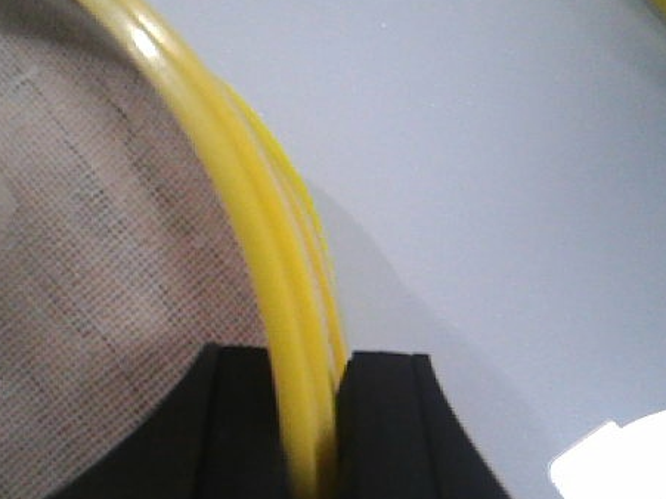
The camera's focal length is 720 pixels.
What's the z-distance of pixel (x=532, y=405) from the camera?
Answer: About 25.2 cm
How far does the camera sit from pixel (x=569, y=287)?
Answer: About 26.0 cm
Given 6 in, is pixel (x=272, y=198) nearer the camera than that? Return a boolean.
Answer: True
